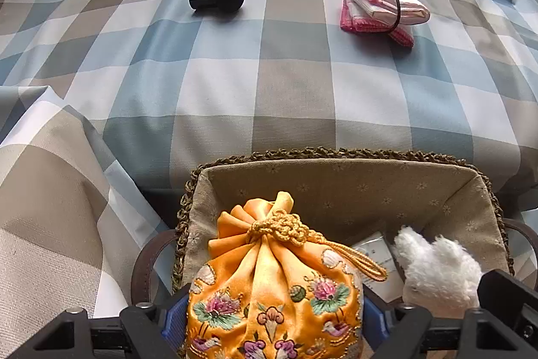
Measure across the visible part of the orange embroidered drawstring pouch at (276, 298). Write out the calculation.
Physical size ≈ 6.5 cm
Opposite edges: (196, 274), (362, 324)
Apparent size = sqrt((362 - 196)^2 + (324 - 274)^2) = 173 px
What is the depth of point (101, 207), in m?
0.162
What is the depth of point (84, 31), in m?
0.281
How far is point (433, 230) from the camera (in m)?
0.270
